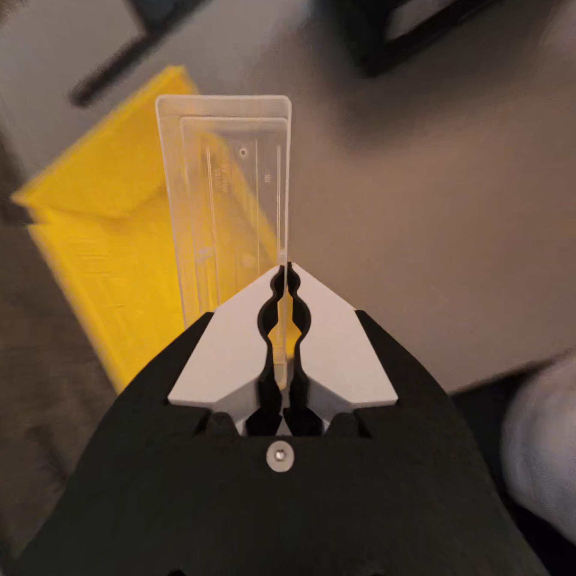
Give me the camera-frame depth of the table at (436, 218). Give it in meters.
Close to 0.280 m.
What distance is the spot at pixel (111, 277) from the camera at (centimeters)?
Maybe 29.2 cm.
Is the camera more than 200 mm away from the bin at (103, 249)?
Yes
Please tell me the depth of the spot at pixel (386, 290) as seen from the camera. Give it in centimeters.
Close to 29.7 cm.
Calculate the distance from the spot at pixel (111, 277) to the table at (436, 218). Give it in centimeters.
About 39.2 cm, straight-line.
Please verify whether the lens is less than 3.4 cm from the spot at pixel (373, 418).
No
